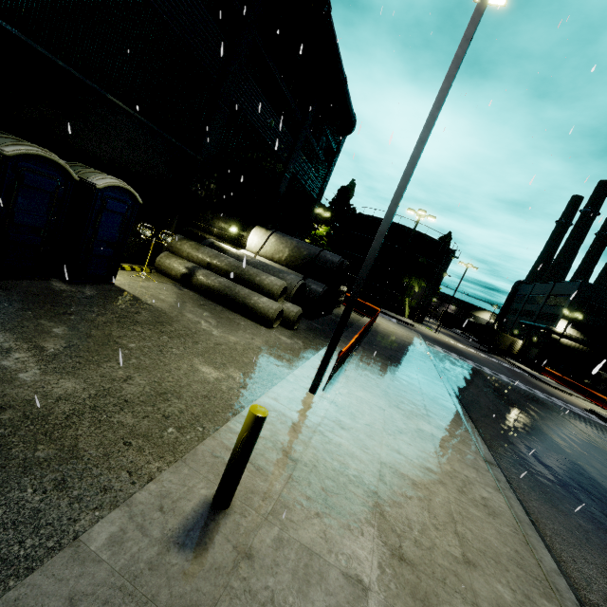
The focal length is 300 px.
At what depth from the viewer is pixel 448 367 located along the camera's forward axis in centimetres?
1970

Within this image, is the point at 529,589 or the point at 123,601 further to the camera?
the point at 529,589

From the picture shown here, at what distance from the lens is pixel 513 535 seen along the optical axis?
16.2 feet

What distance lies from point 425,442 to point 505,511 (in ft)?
5.91

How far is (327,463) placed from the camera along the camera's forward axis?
482 centimetres

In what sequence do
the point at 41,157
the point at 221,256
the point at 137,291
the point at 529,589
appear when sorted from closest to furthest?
the point at 529,589 → the point at 41,157 → the point at 137,291 → the point at 221,256

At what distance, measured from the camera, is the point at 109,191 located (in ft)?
26.5

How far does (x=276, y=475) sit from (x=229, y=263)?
9.56 m

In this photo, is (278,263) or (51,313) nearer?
(51,313)

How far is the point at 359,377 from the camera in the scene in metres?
9.68

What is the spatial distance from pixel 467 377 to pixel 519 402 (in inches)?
116

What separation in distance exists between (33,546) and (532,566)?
6.14 m

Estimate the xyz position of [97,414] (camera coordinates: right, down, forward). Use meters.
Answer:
(-2.79, 1.51, 4.10)

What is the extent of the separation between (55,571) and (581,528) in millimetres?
9437

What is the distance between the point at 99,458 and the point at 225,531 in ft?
5.55

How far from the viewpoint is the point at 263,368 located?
7.72m

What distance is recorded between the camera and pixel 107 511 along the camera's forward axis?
2980 millimetres

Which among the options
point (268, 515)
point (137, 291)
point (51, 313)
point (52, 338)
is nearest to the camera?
point (268, 515)

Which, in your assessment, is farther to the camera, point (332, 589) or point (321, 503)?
point (321, 503)

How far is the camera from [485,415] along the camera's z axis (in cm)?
1214

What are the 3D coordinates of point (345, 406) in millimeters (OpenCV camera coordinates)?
(993, 2421, 7141)

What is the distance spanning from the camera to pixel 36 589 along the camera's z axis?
215 cm

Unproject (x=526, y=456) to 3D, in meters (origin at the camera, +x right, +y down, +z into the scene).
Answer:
(7.02, 4.81, 9.54)
